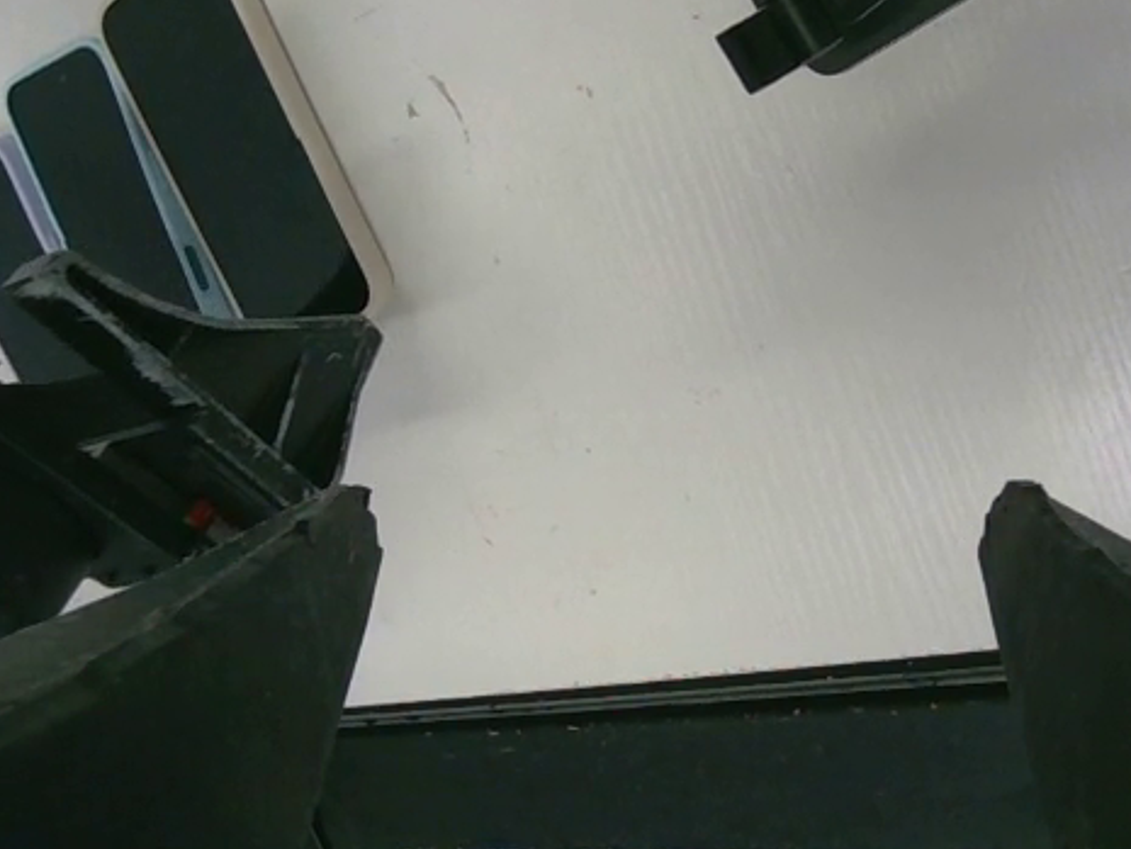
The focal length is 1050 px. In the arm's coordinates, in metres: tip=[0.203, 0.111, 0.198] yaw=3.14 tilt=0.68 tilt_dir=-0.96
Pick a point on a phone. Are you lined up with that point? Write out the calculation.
Phone: at (193, 42)
Going straight down, the gripper lands at: (955, 241)
Gap right in the image ≈ -0.283 m
Gap up in the image ≈ 0.054 m
Image right, in the arm's axes = (cos(yaw), sin(yaw)) = (cos(3.14), sin(3.14)) = (-1.000, 0.002)
Image up, in the arm's axes = (-sin(yaw), cos(yaw)) = (-0.002, -1.000)
Move = gap right × image right + gap up × image up = -0.283 × (-1.000, 0.002) + 0.054 × (-0.002, -1.000) = (0.283, -0.055) m
New position = tip + move = (0.203, 0.111) + (0.283, -0.055) = (0.486, 0.056) m
Length of the move = √(0.283² + (-0.055)²) = 0.288 m
Lined up (within 0.02 m)? 0.288 ≥ 0.02, so no
